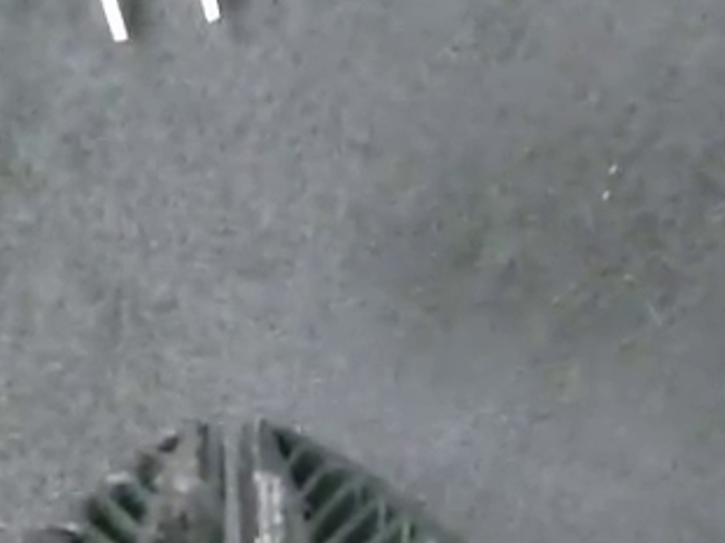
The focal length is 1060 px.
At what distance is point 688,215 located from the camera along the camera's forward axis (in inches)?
6.17

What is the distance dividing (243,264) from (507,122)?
0.042 meters

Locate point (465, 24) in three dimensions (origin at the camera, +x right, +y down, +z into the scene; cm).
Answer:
(1.4, -3.4, 14.7)

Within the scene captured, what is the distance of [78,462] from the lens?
158 mm

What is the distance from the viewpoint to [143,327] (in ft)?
0.505

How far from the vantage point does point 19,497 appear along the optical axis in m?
0.159

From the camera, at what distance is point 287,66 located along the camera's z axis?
146 mm

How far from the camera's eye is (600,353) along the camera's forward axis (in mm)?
161

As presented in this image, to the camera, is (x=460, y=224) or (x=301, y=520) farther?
(x=460, y=224)

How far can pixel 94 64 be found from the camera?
14.4 centimetres

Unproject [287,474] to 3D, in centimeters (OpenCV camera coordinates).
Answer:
(-0.8, 2.3, 11.8)

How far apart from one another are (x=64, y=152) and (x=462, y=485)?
7.8cm

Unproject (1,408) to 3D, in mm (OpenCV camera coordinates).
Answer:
(-54, 21, 155)

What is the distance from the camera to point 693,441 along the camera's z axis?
0.546ft

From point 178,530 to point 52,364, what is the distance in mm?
52

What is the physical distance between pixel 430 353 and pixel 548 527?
36mm

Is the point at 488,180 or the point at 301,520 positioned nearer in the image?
the point at 301,520

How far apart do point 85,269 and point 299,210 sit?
1.26 inches

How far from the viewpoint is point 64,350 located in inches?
6.05

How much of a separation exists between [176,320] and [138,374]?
1.0 cm

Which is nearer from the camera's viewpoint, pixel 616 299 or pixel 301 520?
pixel 301 520
